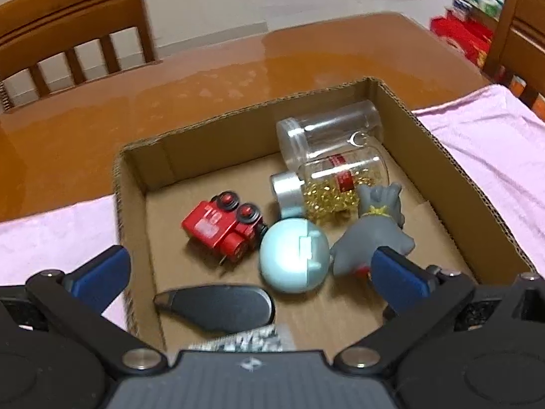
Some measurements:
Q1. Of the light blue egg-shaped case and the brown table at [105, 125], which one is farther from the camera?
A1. brown table

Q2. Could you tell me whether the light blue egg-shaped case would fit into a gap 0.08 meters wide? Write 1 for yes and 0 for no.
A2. 1

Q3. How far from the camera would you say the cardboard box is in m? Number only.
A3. 0.237

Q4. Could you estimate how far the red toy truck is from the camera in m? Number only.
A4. 0.276

